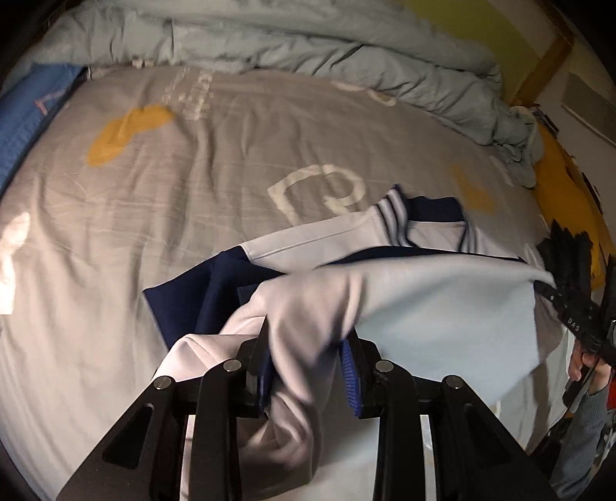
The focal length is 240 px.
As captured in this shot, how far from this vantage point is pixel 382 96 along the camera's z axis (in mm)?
392

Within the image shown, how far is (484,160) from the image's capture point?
0.446m

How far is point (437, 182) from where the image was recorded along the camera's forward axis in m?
0.315

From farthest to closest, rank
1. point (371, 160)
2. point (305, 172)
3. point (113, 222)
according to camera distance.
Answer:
point (371, 160) > point (305, 172) > point (113, 222)

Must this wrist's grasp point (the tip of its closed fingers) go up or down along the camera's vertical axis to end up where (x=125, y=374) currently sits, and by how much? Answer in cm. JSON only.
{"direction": "down", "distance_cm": 4.1}

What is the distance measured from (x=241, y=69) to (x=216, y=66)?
0.050 meters

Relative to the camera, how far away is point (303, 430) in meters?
0.075

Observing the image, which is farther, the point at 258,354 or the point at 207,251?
the point at 207,251

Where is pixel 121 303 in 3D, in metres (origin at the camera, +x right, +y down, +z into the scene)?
(-0.135, 0.031, 0.130)

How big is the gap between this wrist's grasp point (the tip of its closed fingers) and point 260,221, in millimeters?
107

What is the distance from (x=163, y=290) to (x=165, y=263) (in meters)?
0.027

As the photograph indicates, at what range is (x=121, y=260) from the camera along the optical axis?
0.475 ft

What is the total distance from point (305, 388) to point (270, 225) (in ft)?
0.479

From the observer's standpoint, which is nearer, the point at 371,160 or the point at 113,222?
the point at 113,222

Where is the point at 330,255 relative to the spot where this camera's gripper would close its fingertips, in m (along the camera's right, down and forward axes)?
(0.019, -0.039, 0.068)

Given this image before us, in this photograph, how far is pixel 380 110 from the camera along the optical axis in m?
0.371

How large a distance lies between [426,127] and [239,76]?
382 millimetres

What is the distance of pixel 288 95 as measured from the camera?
0.321 meters

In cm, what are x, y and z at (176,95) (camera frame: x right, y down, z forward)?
(-20.0, -25.1, 25.4)

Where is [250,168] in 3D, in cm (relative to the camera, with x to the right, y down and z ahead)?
(-6.0, -9.6, 22.9)

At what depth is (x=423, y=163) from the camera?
326mm

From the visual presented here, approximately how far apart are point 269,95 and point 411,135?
26.1cm

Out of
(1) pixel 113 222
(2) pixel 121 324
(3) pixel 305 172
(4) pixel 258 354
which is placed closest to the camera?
(4) pixel 258 354

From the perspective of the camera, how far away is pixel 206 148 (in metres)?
0.229

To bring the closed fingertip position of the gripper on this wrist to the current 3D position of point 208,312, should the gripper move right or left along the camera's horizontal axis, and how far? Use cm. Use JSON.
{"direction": "left", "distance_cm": 6.2}

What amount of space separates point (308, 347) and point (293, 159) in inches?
8.58

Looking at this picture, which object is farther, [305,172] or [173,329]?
[305,172]
